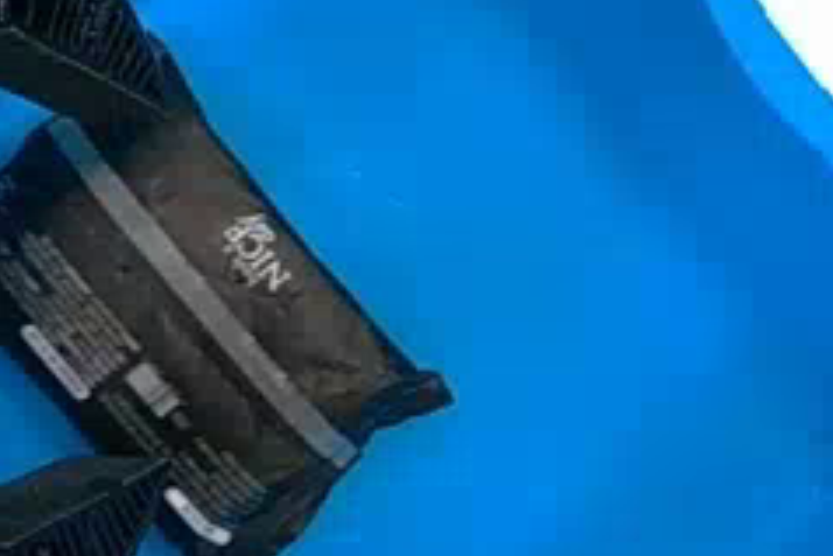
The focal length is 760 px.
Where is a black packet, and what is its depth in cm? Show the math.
Location: (117, 257)
Edges: (23, 149), (328, 490)
Size in the image = sqrt((328 - 23)^2 + (490 - 149)^2) = 457 px
Physical size: about 12.4 cm
Depth = focal length * physical size / size in the image = 760 * 12.4 / 457 = 20.6 cm
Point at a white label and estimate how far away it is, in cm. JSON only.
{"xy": [29, 333], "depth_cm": 20.3}
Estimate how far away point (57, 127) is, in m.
0.201
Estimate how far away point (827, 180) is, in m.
0.200
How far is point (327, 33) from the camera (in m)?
0.241
